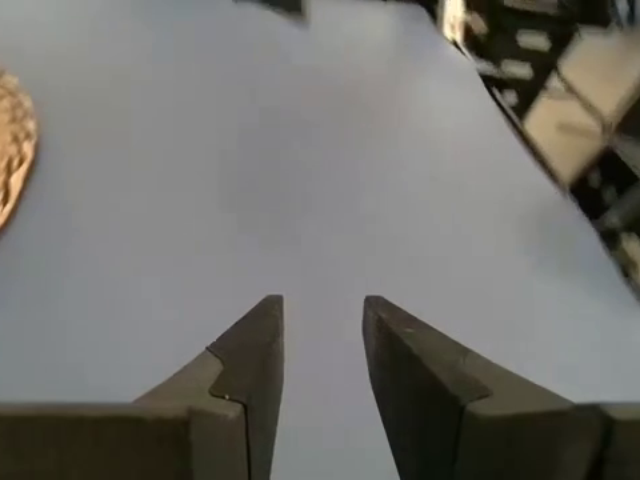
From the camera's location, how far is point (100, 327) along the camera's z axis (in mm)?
181

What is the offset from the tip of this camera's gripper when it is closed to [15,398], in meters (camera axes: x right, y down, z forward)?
(-0.117, 0.041, 0.044)

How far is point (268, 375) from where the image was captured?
0.255 feet

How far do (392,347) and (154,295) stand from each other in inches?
5.76

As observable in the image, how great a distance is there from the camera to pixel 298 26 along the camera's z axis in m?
0.465

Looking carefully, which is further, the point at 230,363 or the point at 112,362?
the point at 112,362

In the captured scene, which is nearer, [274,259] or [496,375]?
[496,375]

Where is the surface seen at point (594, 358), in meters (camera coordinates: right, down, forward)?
(0.141, 0.061, 0.233)

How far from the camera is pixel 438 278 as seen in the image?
0.813 feet

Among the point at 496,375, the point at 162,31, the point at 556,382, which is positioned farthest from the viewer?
the point at 162,31

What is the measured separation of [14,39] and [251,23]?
22.3 cm

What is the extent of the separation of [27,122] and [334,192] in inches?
7.82

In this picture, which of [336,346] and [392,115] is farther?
[392,115]

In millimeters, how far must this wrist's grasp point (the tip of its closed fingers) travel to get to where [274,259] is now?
123

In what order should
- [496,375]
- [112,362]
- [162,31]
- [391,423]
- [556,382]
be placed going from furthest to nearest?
[162,31]
[556,382]
[112,362]
[391,423]
[496,375]

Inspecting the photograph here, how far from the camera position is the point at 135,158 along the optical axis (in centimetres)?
26.2

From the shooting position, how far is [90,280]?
7.69 inches

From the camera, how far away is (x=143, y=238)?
0.220 m

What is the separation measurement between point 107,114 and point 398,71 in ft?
0.888

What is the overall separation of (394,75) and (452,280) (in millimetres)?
243

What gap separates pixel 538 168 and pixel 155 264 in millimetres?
291

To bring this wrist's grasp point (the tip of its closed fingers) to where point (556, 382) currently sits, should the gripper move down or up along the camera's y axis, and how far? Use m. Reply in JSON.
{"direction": "down", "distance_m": 0.049}

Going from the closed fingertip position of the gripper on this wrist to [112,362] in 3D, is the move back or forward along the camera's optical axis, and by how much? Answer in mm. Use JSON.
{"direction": "forward", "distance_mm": 63}

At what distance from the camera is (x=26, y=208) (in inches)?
8.48

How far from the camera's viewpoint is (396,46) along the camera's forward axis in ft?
1.545

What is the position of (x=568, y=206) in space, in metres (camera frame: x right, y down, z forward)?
(0.176, -0.024, 0.321)

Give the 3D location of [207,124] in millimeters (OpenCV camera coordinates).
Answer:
(-80, -82, 301)
